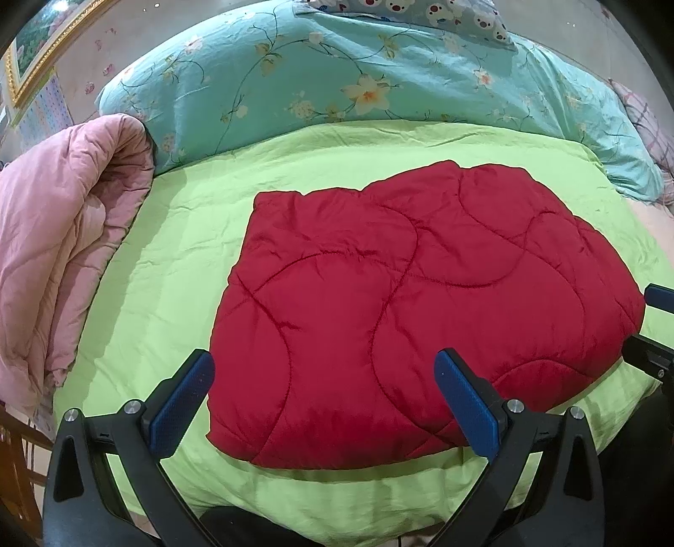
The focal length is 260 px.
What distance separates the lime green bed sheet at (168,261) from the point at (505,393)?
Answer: 19.1 inches
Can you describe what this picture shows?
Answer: A red quilted item lies folded on a lime green sheet, with a teal floral bundle of bedding behind it, a pink quilt to the left, and black gripper arms with blue pads in the foreground.
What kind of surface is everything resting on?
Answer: It looks like a bed covered with a lime green sheet.
